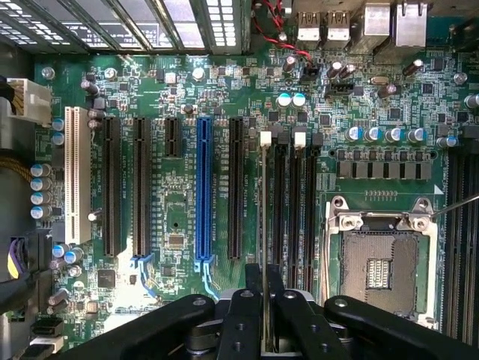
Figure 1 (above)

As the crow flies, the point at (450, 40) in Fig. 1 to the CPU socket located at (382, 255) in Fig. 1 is 15 cm.
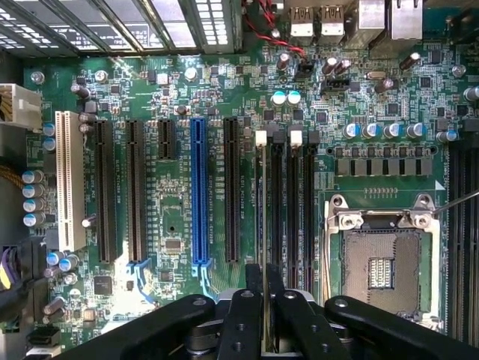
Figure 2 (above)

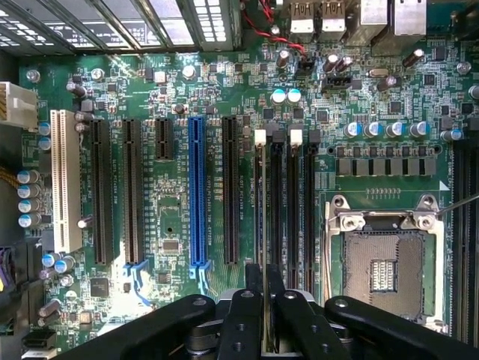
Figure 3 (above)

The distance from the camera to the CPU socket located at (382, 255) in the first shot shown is 19 cm.
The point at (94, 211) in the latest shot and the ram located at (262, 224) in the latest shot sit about 10 cm from each other.
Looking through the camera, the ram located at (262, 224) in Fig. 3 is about 18 cm away.
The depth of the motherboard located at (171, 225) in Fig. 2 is 19 cm.
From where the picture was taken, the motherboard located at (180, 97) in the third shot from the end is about 19 cm away.
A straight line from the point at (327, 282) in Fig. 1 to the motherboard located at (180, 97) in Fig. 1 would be 15 cm long.
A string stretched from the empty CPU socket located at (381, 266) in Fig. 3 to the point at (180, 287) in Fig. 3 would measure 13 cm.
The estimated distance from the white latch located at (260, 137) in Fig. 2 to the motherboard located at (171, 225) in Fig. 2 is 8 cm.
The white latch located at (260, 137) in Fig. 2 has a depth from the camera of 17 cm.
